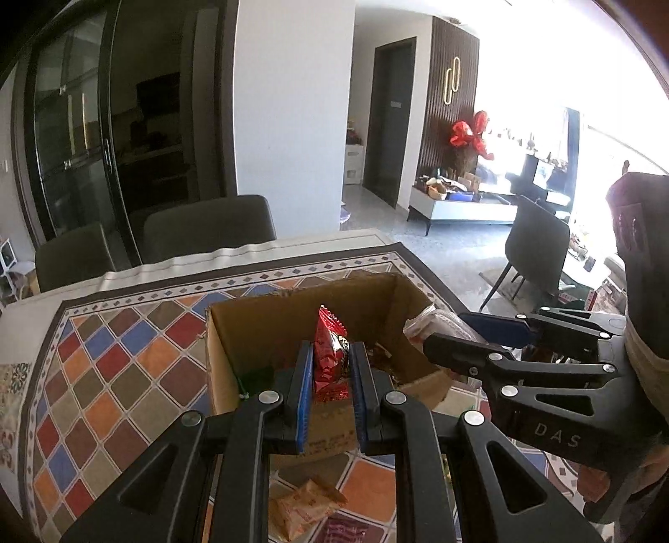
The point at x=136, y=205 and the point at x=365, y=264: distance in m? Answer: 3.23m
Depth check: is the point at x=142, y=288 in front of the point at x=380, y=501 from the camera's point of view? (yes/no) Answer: no
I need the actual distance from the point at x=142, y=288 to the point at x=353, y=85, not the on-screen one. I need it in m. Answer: 3.88m
